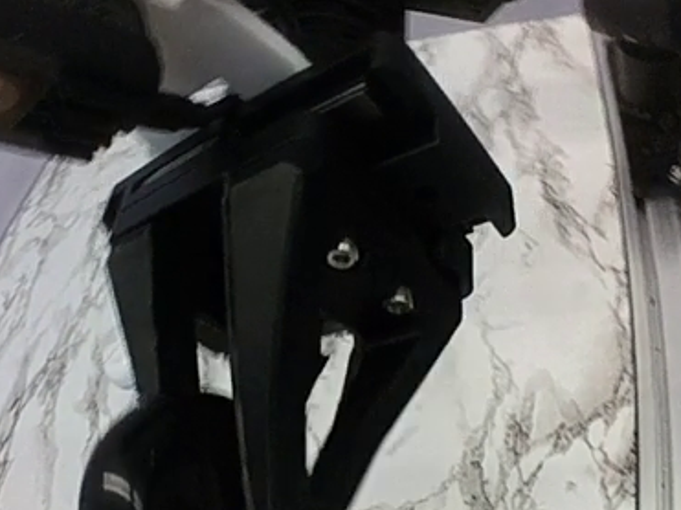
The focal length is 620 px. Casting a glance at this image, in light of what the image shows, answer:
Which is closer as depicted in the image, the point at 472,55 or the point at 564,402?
the point at 564,402

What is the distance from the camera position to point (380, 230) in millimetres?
141

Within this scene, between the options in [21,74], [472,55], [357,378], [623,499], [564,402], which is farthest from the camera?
[472,55]

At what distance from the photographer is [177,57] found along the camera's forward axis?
0.131m

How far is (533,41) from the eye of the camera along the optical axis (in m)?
0.561

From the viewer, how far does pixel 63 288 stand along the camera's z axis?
591 mm

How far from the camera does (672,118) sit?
0.414 meters

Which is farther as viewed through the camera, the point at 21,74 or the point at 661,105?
the point at 661,105

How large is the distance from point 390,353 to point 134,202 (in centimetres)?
7.8

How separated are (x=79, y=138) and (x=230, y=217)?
0.120ft

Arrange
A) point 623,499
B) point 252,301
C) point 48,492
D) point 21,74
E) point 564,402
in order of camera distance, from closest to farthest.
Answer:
point 21,74, point 252,301, point 623,499, point 564,402, point 48,492

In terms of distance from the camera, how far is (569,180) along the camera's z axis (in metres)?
0.433

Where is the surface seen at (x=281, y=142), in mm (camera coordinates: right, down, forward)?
(-12, -24, 130)

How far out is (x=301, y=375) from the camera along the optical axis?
127mm

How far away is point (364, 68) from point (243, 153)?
3.3 centimetres

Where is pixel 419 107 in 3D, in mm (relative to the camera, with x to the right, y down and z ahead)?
(18, -33, 137)

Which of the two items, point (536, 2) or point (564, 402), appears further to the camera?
point (536, 2)

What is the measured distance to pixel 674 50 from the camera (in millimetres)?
359

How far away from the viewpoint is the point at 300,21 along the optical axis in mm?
178

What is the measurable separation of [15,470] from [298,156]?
0.473 meters

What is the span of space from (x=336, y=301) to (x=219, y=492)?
52 mm

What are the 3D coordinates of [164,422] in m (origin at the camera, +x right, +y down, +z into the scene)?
(-0.034, 0.032, 0.114)

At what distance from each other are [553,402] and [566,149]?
0.212 m
